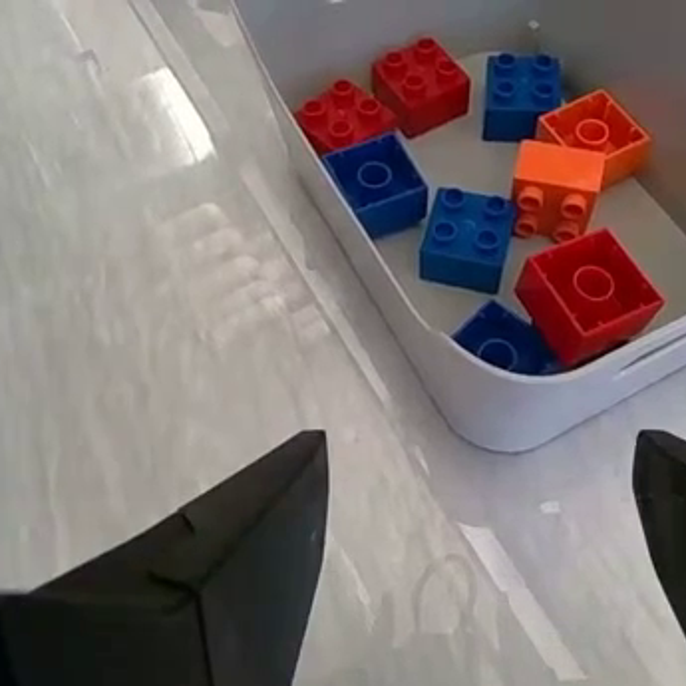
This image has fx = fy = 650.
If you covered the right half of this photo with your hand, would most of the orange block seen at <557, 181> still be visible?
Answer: no
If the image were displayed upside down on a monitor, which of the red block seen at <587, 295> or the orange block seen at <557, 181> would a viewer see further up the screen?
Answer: the red block
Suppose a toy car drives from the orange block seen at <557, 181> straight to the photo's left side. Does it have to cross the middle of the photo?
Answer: yes
